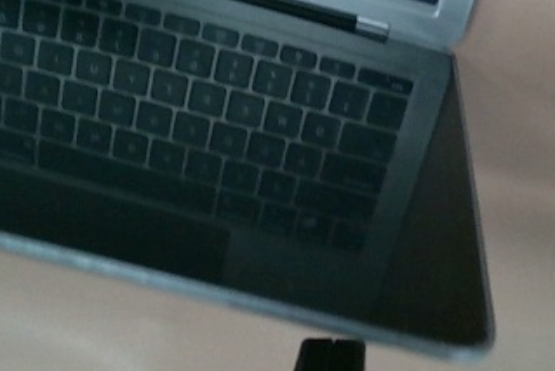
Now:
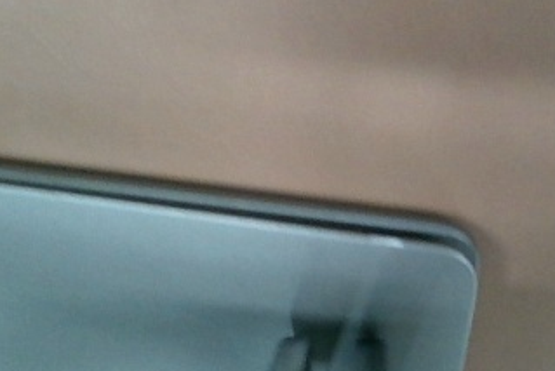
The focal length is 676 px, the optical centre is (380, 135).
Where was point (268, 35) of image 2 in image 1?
out of view
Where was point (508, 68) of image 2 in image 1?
out of view
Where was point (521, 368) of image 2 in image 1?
out of view
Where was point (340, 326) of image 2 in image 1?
out of view
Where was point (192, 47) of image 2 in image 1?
out of view
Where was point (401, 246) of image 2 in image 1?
out of view
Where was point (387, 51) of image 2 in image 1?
out of view
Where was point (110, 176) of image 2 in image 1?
out of view
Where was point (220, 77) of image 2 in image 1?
out of view
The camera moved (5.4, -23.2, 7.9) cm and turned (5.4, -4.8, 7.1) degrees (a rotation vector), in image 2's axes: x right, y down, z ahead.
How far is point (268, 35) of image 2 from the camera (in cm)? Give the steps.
In image 1: out of view, so can't triangulate
Depth ≈ 15.1 cm
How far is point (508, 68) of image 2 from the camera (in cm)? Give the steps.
In image 1: out of view, so can't triangulate
Depth ≈ 14.9 cm
